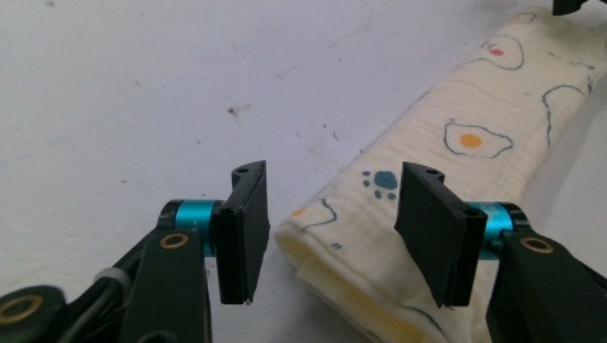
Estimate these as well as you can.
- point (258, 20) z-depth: 22.8 cm
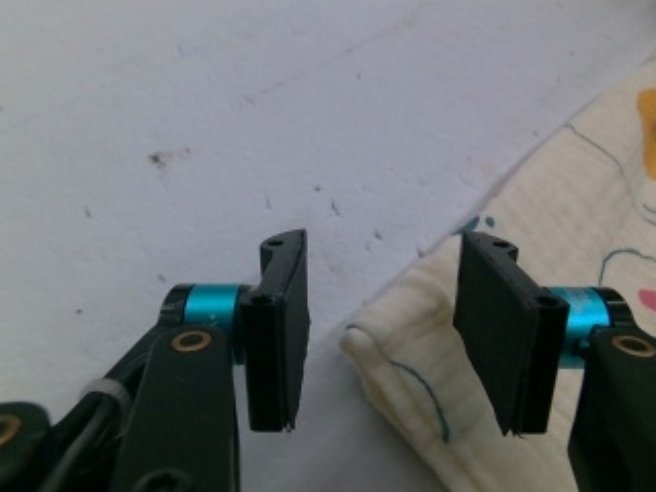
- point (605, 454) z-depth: 6.5 cm
